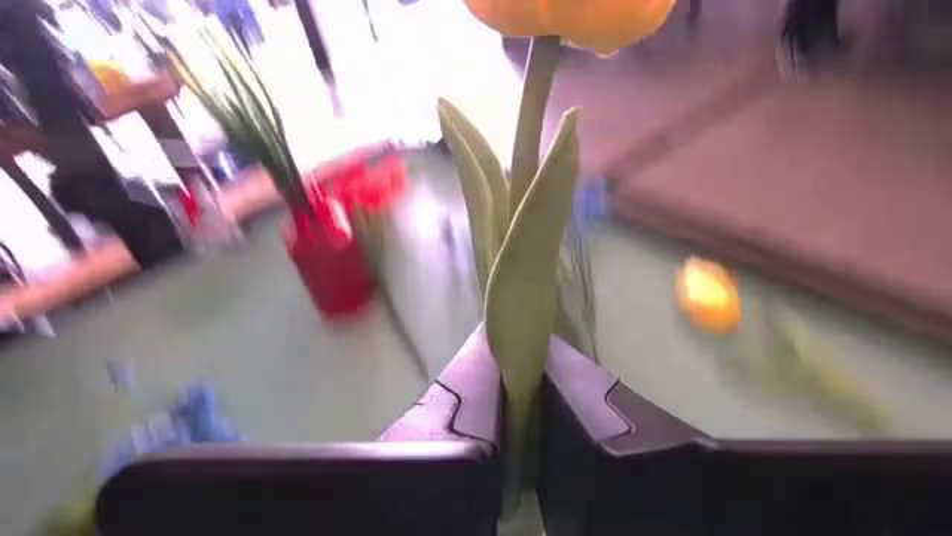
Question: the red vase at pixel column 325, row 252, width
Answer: Looks like 2 inches.

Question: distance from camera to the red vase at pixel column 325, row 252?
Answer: 16 inches from the camera.

